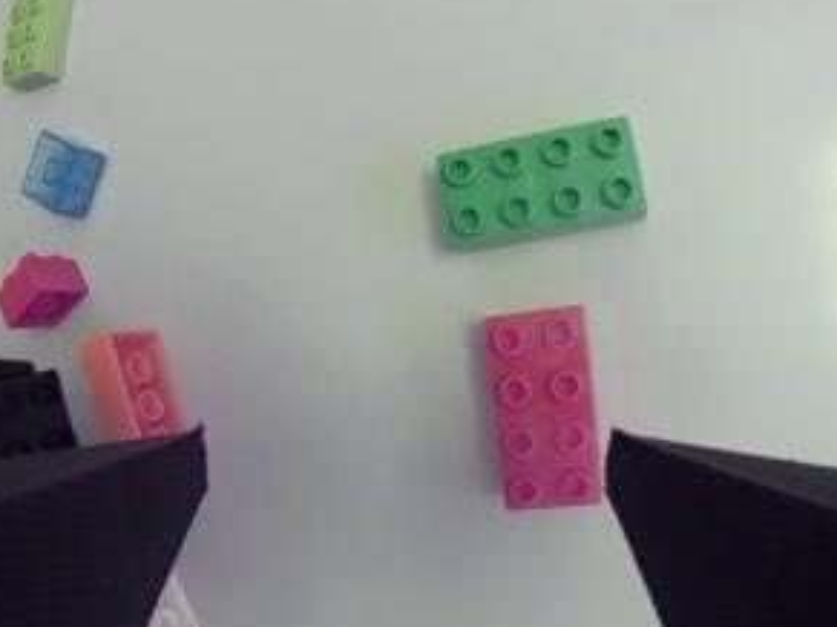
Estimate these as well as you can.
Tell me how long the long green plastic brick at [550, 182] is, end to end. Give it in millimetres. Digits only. 62
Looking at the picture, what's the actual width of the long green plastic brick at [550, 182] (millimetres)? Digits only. 32
